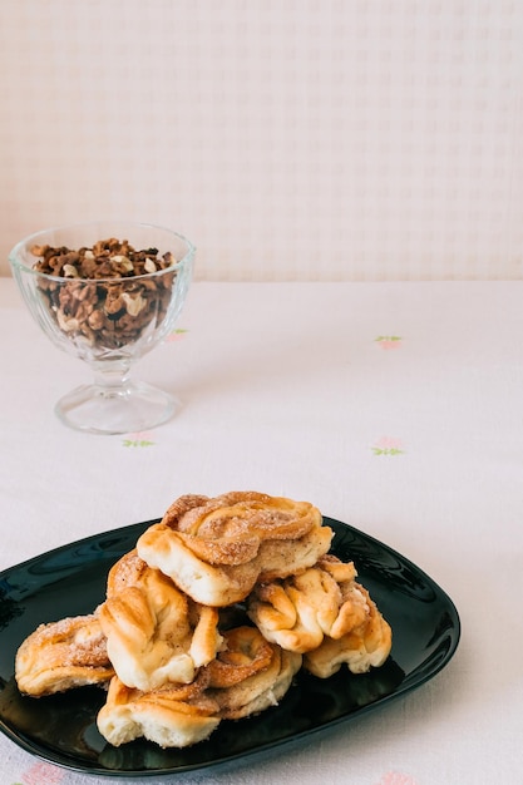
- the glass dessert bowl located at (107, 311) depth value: 931 mm.
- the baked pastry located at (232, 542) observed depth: 707 mm.
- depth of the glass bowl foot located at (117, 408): 967 mm.
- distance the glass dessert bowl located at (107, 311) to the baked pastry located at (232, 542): 258 mm.
